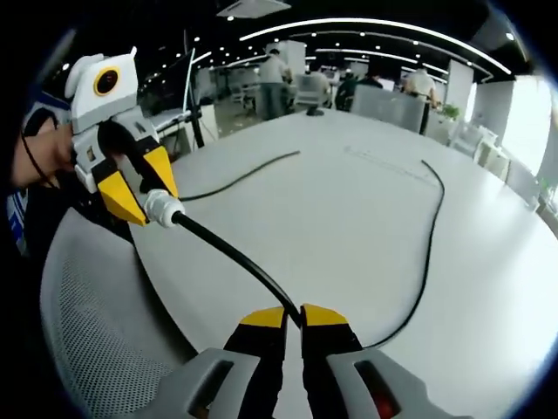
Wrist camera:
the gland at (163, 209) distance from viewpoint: 0.10 m
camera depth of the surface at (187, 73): 0.39 m
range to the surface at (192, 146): 1.70 m
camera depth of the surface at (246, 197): 0.36 m
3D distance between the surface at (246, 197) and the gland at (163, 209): 0.26 m
